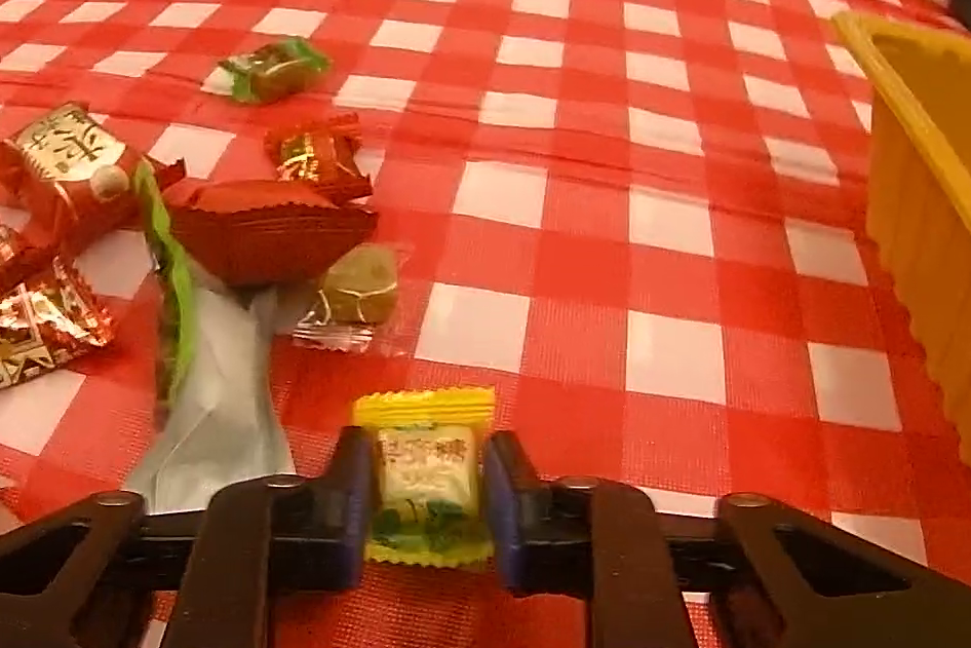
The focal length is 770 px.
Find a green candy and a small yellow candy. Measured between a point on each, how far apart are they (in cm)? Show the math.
Green candy: at (271, 69), depth ≈ 27.8 cm
Small yellow candy: at (430, 480), depth ≈ 12.8 cm
Difference across the image ≈ 12.4 cm
Depth difference = 27.8 - 12.8 = 15.0 cm
Straight-line distance = √(difference across the image² + depth difference²) = √(12.4² + 15.0²) = 19.5 cm
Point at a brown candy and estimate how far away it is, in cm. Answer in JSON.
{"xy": [358, 290], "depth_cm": 19.5}
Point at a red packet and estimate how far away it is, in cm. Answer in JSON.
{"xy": [71, 166], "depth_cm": 21.4}
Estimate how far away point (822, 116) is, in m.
0.29
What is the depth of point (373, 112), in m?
0.28
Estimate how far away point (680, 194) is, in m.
0.25
